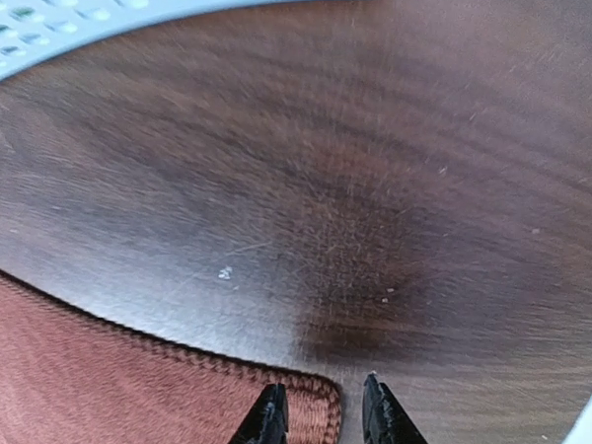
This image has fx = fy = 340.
Lining my fingers up with the brown towel located at (93,389) takes a sideways move of 11 centimetres to the left.
The up/down offset of the brown towel located at (93,389) from the tool axis, in the end effector's frame, is 3 centimetres down.
